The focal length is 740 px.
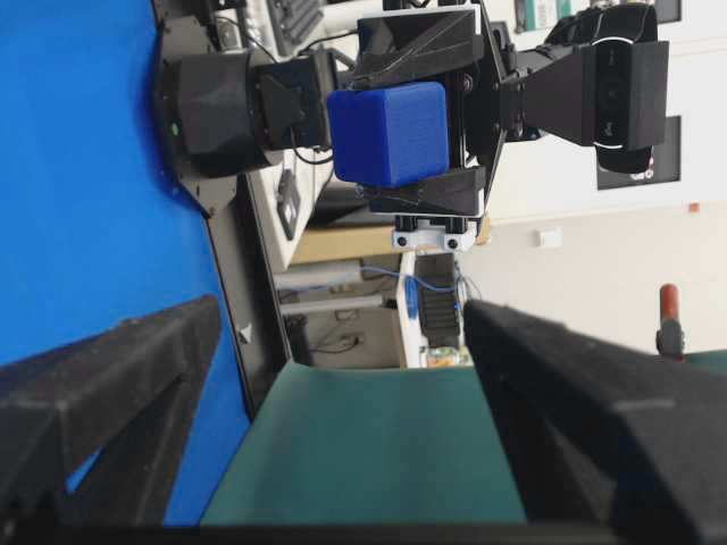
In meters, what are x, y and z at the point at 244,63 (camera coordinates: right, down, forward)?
(-0.110, -0.212, 0.713)

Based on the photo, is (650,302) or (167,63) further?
(650,302)

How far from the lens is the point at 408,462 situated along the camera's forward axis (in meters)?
0.797

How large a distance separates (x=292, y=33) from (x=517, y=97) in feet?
3.318

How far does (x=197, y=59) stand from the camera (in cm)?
72.7

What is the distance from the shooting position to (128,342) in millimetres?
122

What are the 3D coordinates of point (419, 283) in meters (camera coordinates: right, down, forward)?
(0.225, 0.004, 2.731)

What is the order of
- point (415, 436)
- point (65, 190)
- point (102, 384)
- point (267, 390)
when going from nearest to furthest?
1. point (102, 384)
2. point (65, 190)
3. point (415, 436)
4. point (267, 390)

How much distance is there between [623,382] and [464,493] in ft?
2.217

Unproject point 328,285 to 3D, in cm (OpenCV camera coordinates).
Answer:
(-11.2, 1.3, 276.6)

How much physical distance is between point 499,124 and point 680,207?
3.053m

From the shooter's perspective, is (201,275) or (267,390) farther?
(267,390)

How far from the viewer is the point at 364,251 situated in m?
2.699

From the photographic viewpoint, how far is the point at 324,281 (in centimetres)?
275.2

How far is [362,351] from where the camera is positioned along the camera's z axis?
3270 millimetres

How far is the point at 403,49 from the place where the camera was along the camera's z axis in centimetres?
33.4

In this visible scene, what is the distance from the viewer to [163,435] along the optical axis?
12.8 cm

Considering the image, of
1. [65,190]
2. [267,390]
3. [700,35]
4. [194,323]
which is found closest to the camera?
[194,323]

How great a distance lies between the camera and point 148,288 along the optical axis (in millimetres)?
658

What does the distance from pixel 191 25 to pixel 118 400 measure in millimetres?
719

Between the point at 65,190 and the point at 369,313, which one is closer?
the point at 65,190

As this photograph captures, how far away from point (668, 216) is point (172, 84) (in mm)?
2891

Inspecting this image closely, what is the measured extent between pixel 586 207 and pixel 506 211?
0.346m
